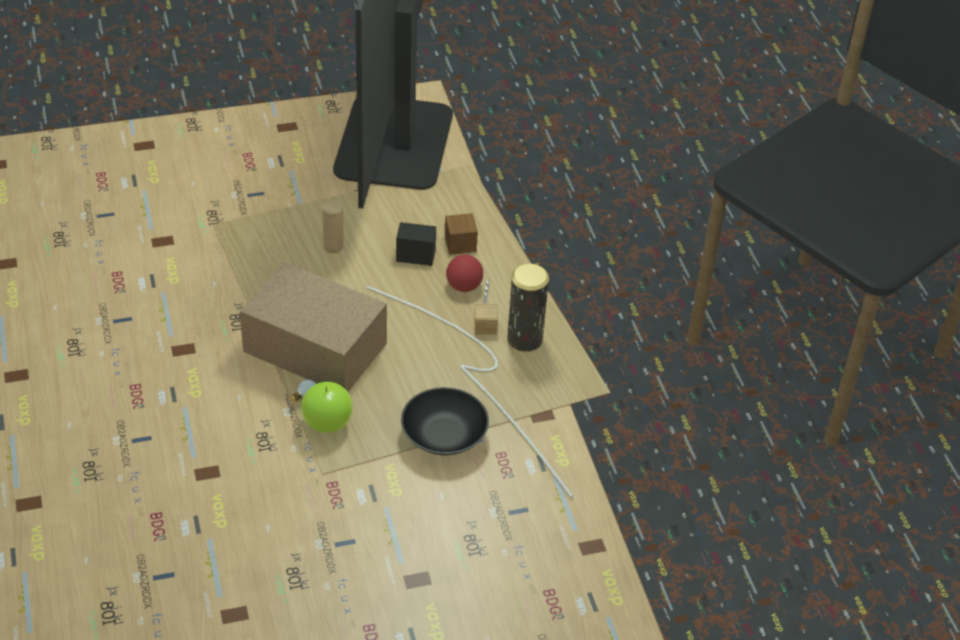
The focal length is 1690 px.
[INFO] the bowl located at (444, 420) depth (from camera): 2.36 m
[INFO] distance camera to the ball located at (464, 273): 2.51 m
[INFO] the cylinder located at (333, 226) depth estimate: 2.55 m
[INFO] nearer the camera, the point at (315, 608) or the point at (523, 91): The point at (315, 608)
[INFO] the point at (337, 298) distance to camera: 2.41 m
